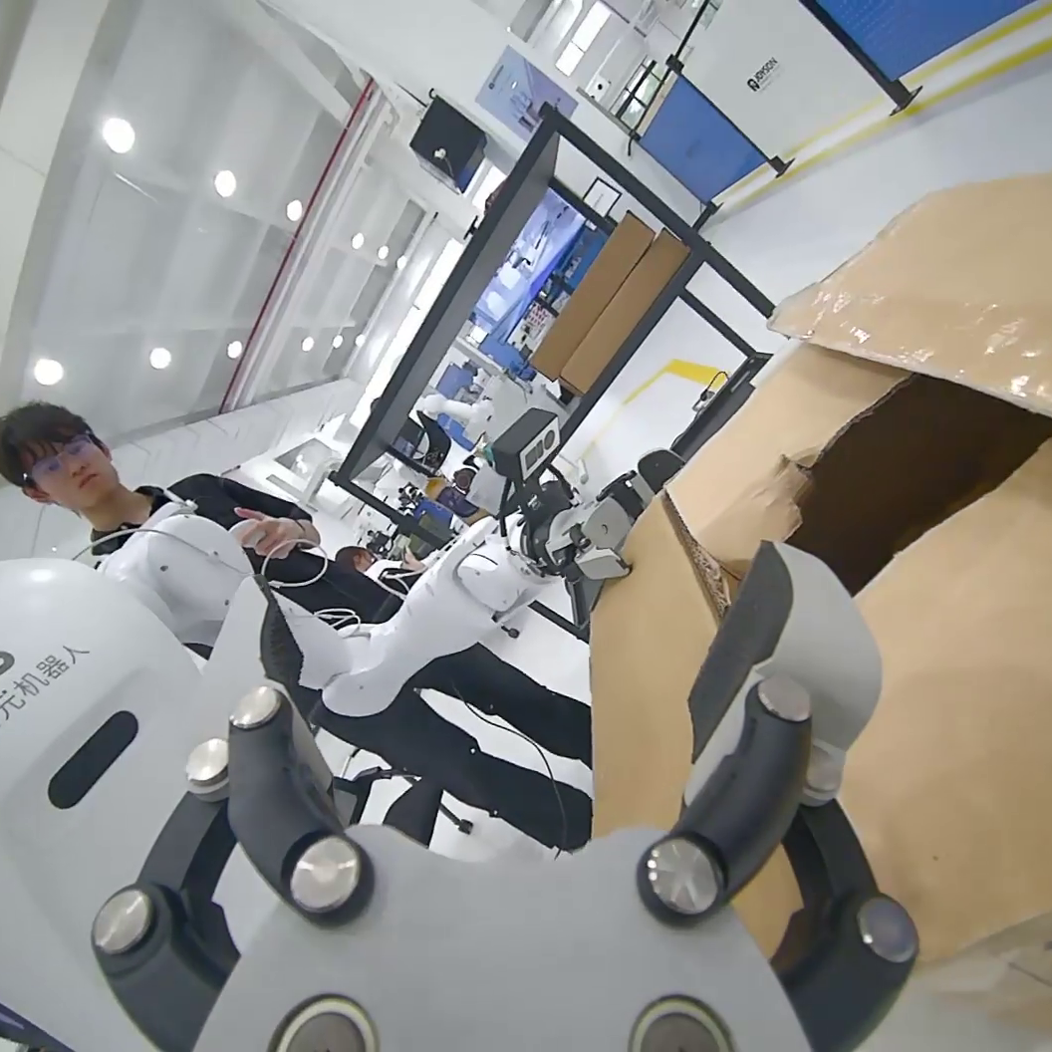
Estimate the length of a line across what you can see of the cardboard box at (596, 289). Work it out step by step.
Actual size ~ 32.2 cm
Edges: (541, 373), (642, 222)
Size in pixels = sqrt((642 - 541)**2 + (373 - 222)**2) = 182 px
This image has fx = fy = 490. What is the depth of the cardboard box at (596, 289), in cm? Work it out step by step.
Distance from the camera = focal length * actual size / size in pixels = 490 * 32.2 / 182 = 86.7 cm
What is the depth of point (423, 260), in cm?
537.7
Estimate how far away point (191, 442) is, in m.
4.38
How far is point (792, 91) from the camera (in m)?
2.65
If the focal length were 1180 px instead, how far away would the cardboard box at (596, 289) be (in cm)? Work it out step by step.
Distance from the camera = focal length * actual size / size in pixels = 1180 * 32.2 / 182 = 208.8 cm
